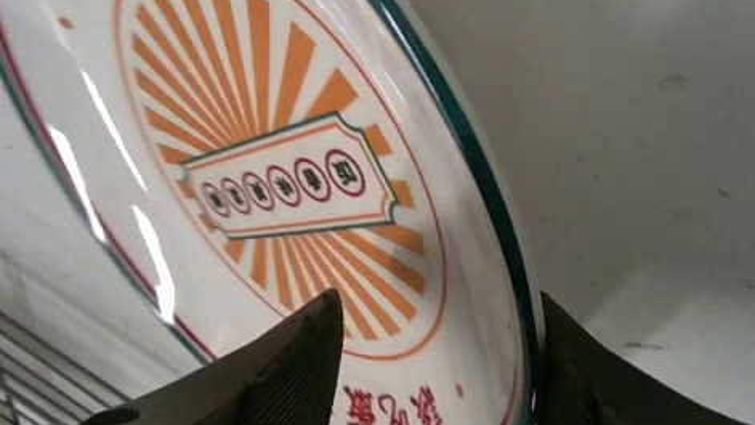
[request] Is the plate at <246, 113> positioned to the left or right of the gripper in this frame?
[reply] Left.
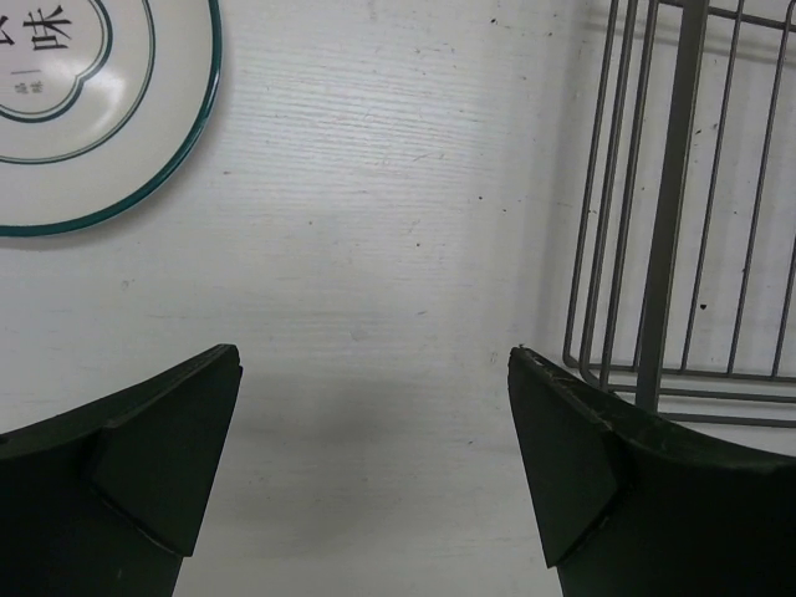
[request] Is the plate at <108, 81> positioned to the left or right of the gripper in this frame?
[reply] Left.
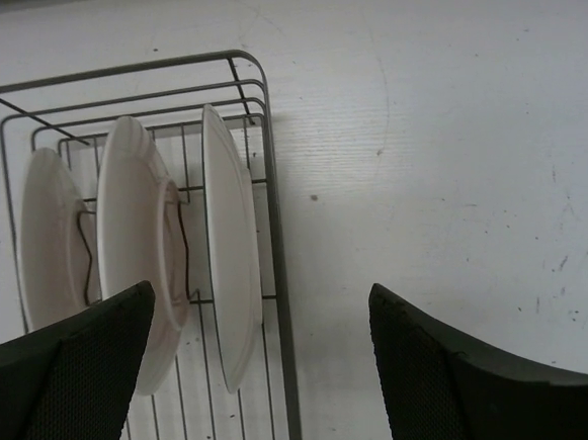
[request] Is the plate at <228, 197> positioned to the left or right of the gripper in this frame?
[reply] Left.
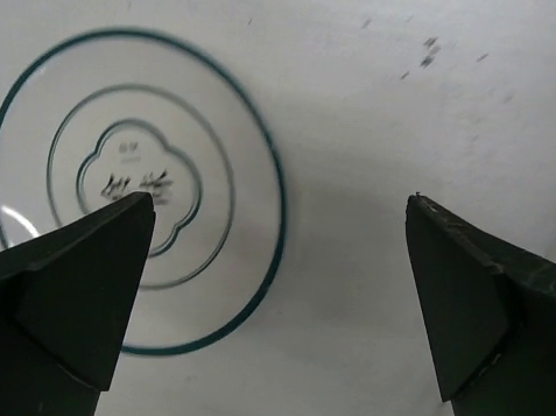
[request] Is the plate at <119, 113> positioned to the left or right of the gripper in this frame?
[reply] Left.
